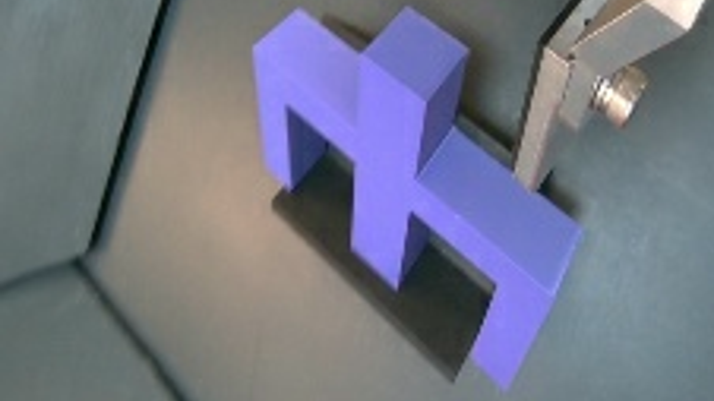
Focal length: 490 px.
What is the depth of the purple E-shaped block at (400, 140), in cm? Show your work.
Physical span ≈ 15.3 cm
Opposite edges: (281, 25), (554, 288)
Span in the image = √((554 − 281)² + (288 − 25)²) = 379 px
Depth = focal length × physical span ÷ span in the image = 490 × 15.3 ÷ 379 = 19.8 cm
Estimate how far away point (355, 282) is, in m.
0.25
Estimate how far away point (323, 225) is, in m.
0.27
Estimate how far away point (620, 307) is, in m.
0.24
